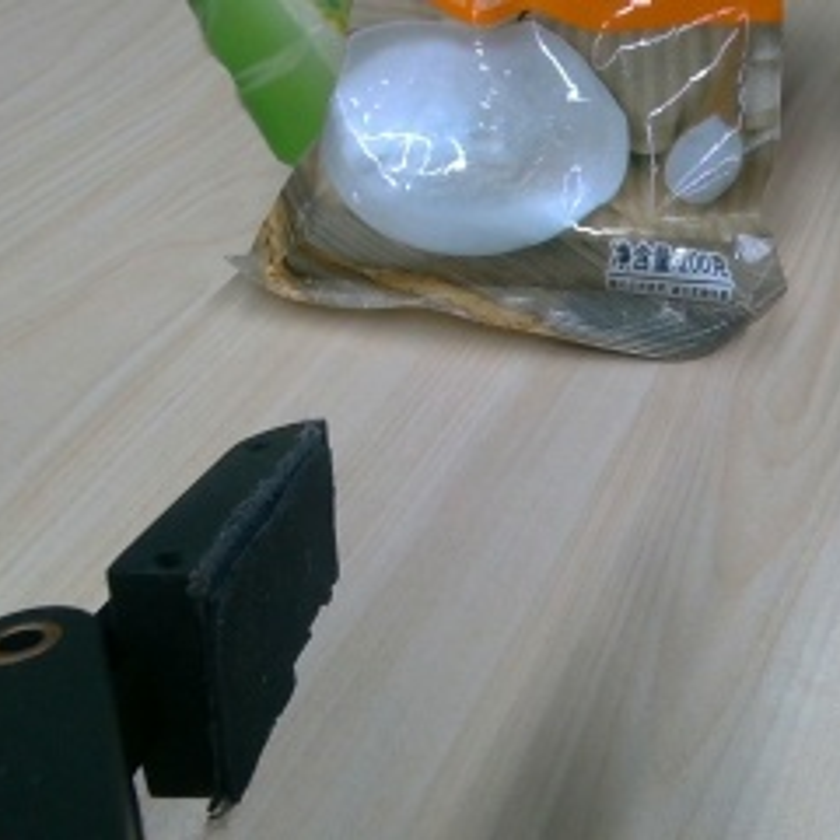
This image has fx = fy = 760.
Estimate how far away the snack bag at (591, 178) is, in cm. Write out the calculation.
True span ≈ 13.5 cm
Opposite edges: (292, 178), (768, 178)
Span in pixels = 768 − 292 = 476 px
Depth = focal length × true span ÷ span in pixels = 760 × 13.5 ÷ 476 = 21.6 cm
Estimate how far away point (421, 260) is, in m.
0.204
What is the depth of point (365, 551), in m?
0.171
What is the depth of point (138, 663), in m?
0.069
